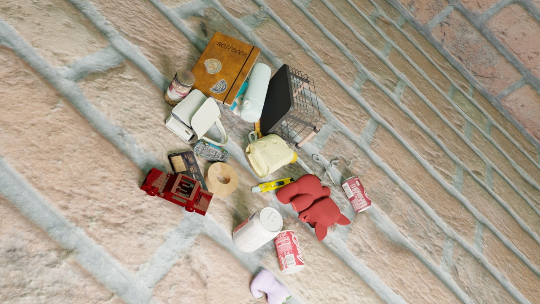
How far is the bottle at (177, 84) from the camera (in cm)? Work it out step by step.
Edges: (189, 70), (170, 105)
Real span parallel to the image plane ≈ 11.3 cm
Span in pixels = √((189 - 170)² + (105 - 70)²) = 40 px
Focal length ≈ 390 px
Depth = focal length × real span / span in pixels = 390 × 11.3 / 40 = 110.2 cm
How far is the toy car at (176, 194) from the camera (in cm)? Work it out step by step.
Edges: (146, 176), (210, 203)
Real span parallel to the image plane ≈ 17.0 cm
Span in pixels = √((210 - 146)² + (203 - 176)²) = 69 px
Depth = focal length × real span / span in pixels = 390 × 17.0 / 69 = 96.1 cm
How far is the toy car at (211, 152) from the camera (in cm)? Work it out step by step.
Edges: (194, 145), (228, 159)
Real span parallel to the image plane ≈ 10.2 cm
Span in pixels = √((228 - 194)² + (159 - 145)²) = 37 px
Depth = focal length × real span / span in pixels = 390 × 10.2 / 37 = 107.5 cm
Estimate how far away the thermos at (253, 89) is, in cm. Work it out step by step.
Edges: (264, 63), (247, 121)
Real span parallel to the image plane ≈ 19.0 cm
Span in pixels = √((264 - 247)² + (121 - 63)²) = 60 px
Depth = focal length × real span / span in pixels = 390 × 19.0 / 60 = 123.5 cm
